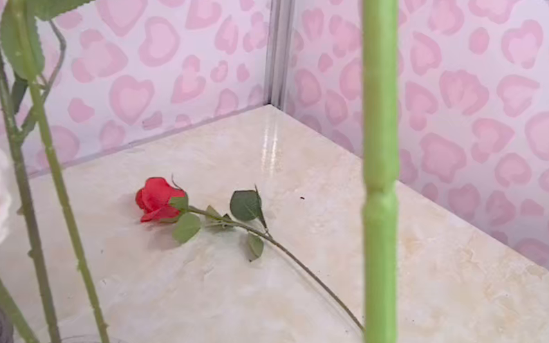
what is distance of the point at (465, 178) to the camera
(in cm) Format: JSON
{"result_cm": 75.8}
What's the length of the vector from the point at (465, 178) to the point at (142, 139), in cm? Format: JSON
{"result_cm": 54.6}
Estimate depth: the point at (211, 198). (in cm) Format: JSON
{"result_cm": 69.5}
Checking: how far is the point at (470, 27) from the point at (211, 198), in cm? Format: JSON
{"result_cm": 45.8}
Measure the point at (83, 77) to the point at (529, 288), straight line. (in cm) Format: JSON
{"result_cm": 68.5}
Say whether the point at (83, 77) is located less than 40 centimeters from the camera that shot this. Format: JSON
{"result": false}
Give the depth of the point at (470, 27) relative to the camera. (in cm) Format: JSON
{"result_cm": 68.7}
